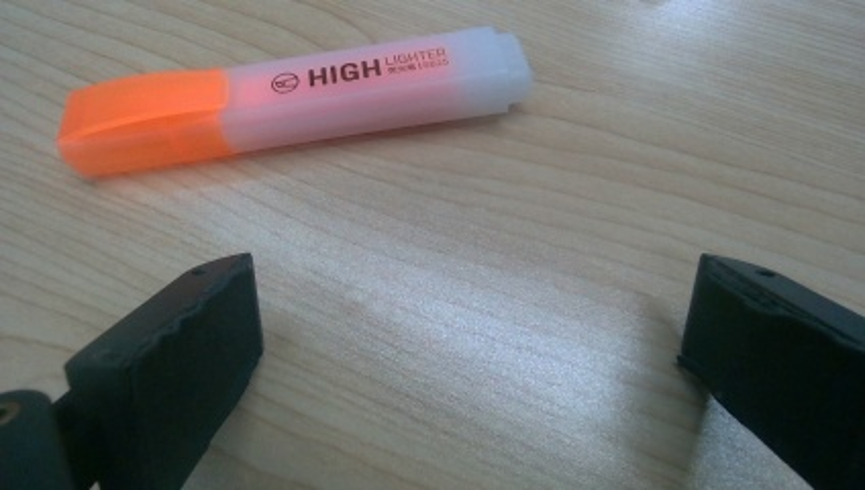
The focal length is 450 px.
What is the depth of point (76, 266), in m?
0.11
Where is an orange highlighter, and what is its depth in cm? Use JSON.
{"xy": [296, 96], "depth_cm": 11.3}
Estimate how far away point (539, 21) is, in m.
0.15
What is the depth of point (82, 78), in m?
0.14
